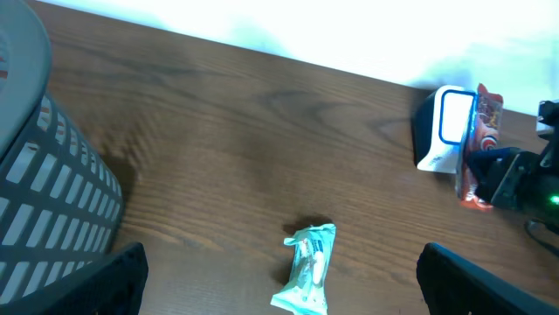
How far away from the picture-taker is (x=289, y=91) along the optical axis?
19.83 inches

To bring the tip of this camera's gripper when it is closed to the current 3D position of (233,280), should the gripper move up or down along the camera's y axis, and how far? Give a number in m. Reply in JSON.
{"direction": "down", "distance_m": 0.132}

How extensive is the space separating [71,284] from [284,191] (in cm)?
37.5

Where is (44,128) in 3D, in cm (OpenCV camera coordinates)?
(-16.5, -2.1, 19.5)

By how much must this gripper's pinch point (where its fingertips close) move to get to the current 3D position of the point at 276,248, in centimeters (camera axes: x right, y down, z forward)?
(-0.6, 9.5, 31.0)

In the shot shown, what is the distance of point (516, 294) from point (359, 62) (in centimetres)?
50.1

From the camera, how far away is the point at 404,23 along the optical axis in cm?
42.1

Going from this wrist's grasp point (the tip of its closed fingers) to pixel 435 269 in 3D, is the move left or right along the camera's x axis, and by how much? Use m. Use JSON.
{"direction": "right", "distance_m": 0.048}

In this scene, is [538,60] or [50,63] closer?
[50,63]

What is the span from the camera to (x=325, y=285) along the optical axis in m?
0.394

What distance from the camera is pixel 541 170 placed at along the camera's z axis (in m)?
0.296

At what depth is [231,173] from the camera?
43.6 centimetres

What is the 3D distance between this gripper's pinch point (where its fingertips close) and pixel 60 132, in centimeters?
21.3

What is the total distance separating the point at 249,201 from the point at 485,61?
0.444 m

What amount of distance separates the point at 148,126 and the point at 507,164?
481 millimetres

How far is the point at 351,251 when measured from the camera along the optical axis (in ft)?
1.366

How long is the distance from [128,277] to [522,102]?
68.8 centimetres

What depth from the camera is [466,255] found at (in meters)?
0.437

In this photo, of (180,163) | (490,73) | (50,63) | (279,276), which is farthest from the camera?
(490,73)

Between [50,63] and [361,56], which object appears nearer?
[50,63]

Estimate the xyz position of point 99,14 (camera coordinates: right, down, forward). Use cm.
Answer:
(-33.3, -26.1, 51.2)

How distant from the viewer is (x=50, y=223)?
0.219 m

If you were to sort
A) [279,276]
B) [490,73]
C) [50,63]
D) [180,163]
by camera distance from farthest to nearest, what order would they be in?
[490,73]
[180,163]
[279,276]
[50,63]

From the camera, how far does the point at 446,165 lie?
45.9cm

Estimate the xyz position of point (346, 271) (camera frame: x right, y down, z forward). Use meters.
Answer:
(0.093, 0.163, 0.405)

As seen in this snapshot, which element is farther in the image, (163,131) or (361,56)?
(361,56)

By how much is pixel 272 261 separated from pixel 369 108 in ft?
1.020
